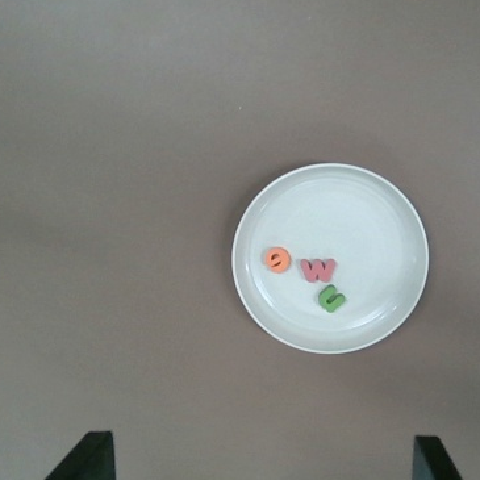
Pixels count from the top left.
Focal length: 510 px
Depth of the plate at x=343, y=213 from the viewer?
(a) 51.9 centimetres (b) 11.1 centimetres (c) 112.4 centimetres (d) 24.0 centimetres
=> a
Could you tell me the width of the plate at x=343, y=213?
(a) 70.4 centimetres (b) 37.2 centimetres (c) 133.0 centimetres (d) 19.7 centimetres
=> d
